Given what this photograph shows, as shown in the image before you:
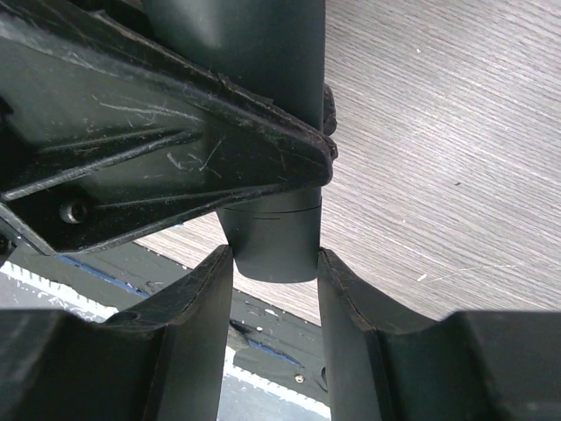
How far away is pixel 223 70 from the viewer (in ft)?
0.255

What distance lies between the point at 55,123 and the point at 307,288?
0.246 m

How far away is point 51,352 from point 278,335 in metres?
0.320

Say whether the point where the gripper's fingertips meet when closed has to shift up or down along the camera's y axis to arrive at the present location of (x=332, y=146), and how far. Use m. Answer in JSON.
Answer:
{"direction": "up", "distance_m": 0.034}

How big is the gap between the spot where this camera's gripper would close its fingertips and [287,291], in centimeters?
16.3

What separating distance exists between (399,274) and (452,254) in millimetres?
42

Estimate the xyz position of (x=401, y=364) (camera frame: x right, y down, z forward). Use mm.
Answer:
(17, 22, 49)

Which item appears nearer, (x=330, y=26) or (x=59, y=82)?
(x=59, y=82)

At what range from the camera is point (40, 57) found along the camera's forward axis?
69 mm

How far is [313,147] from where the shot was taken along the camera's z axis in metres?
0.084

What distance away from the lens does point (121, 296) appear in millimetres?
351

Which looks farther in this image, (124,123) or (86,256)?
(86,256)

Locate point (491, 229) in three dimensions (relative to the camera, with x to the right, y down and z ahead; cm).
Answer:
(14.3, 1.3, 23.3)

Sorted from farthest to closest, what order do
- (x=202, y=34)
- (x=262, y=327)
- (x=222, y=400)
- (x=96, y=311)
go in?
(x=222, y=400)
(x=96, y=311)
(x=262, y=327)
(x=202, y=34)

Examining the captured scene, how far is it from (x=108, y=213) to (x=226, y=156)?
0.135ft

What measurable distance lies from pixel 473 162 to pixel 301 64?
0.582 ft

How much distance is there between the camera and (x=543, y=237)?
8.96 inches

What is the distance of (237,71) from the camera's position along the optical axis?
0.078 meters

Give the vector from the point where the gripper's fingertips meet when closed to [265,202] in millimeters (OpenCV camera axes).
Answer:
(-3, -21, -26)

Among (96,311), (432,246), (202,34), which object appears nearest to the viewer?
(202,34)

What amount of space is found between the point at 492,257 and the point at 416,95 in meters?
0.131

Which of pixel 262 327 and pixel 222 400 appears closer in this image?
pixel 262 327

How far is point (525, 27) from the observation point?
0.568 feet

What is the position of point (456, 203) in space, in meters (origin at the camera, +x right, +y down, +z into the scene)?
(0.117, -0.004, 0.229)

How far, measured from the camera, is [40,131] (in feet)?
0.269

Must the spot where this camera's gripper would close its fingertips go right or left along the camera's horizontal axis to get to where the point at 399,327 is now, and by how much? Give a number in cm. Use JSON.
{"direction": "right", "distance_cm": 2.5}

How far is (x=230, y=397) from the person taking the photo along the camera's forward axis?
406mm
